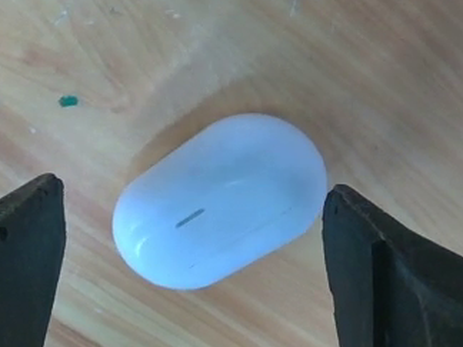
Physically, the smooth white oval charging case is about 0.06 m in length.
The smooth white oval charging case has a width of 0.04 m.
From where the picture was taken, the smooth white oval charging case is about 0.16 m away.
